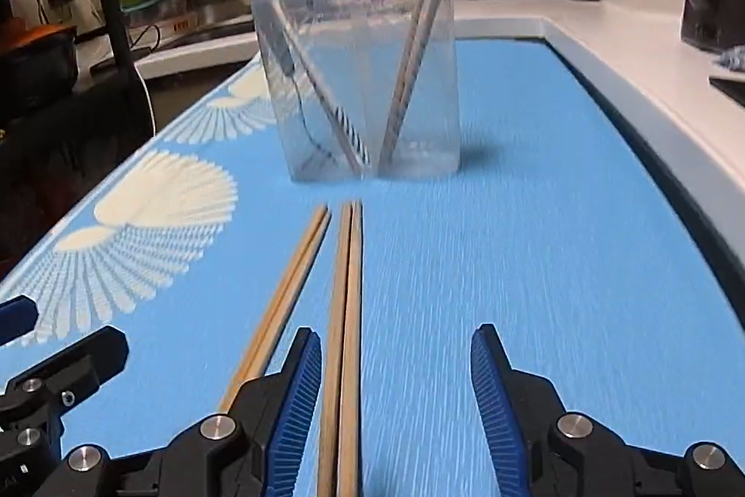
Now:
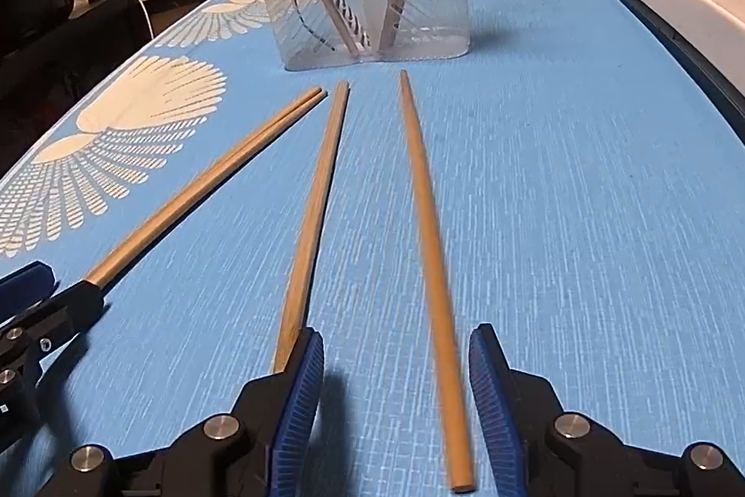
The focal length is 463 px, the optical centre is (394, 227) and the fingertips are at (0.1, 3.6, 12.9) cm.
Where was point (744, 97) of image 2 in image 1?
[708, 218]
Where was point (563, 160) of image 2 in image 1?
[539, 282]
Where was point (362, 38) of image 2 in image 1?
[363, 155]
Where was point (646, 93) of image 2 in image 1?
[617, 213]
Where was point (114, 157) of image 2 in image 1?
[137, 255]
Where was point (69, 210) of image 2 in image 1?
[98, 305]
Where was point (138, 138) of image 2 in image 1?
[158, 239]
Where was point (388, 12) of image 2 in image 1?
[387, 134]
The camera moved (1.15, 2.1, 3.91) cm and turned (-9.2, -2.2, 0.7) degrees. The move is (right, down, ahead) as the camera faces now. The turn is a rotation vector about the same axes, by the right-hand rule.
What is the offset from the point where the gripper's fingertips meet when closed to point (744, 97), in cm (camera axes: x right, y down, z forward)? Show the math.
Same point in image 1: (708, 218)
Lens distortion: too large to triangulate
Estimated depth: about 19.6 cm
Right of the camera: about 19.6 cm
Down from the camera: about -7.3 cm
Offset = (right, down, depth) - fingertips = (19.6, -7.3, 19.6) - (0.1, 3.6, 12.9) = (19.5, -10.9, 6.7) cm
Between the fingers? no
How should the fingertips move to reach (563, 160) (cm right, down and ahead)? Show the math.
Same point in image 1: (539, 282)
Lens distortion: too large to triangulate
Estimated depth: about 19.8 cm
Right of the camera: about 7.6 cm
Down from the camera: about -3.1 cm
Offset = (right, down, depth) - fingertips = (7.6, -3.1, 19.8) - (0.1, 3.6, 12.9) = (7.5, -6.7, 6.9) cm
Between the fingers? no
